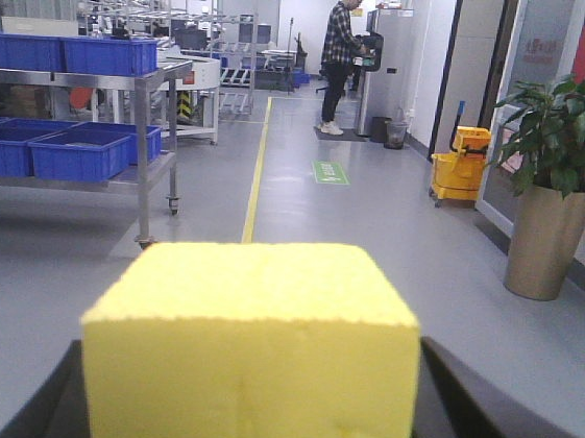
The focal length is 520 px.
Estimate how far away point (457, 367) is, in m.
0.10
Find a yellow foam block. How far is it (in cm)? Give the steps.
Location: (251, 356)
Endpoints: (83, 371), (418, 371)
Apparent size = 418 - 83 = 335 px
True size ≈ 5.0 cm
Distance = focal length × true size / apparent size = 520 × 5.0 / 335 = 7.8 cm
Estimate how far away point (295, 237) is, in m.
2.93
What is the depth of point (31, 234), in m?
2.75
